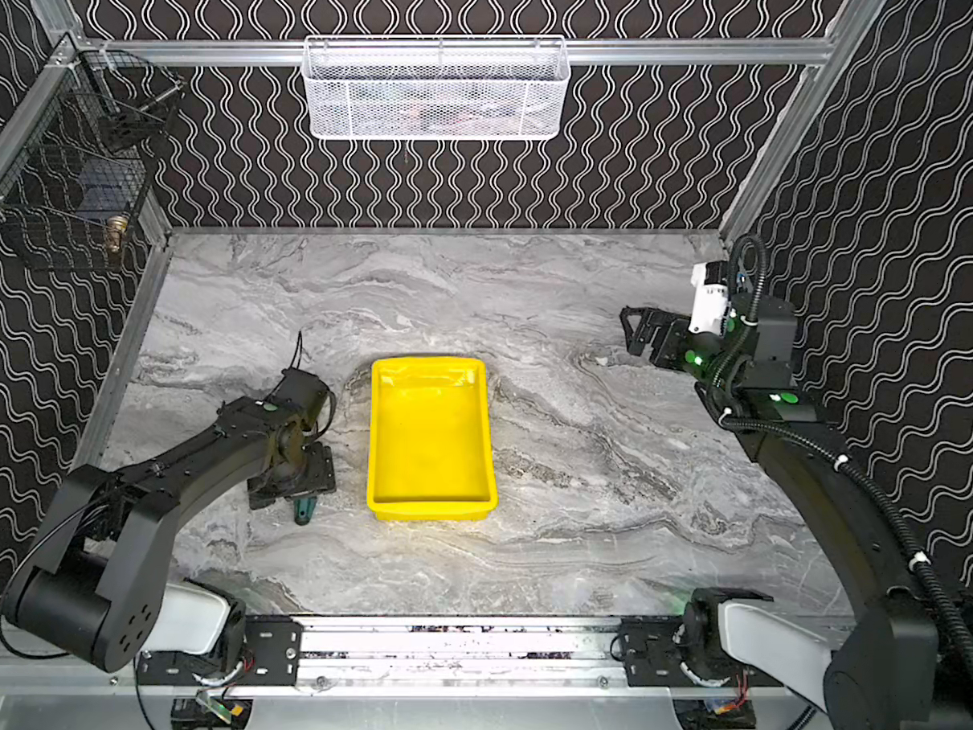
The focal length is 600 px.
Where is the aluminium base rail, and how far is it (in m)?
(342, 657), 0.771 m
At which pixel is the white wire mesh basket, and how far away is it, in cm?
(435, 88), 61.6 cm
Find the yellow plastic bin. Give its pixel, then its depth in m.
(432, 448), 0.927 m
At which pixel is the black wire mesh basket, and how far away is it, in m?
(81, 178), 0.925 m
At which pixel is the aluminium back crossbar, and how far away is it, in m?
(92, 54), 0.928 m
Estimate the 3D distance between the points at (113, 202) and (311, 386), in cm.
40.2
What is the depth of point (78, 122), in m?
0.995
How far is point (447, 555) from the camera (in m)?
0.840
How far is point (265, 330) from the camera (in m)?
1.078
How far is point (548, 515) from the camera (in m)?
0.873
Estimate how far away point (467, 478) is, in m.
0.920
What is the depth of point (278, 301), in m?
1.122
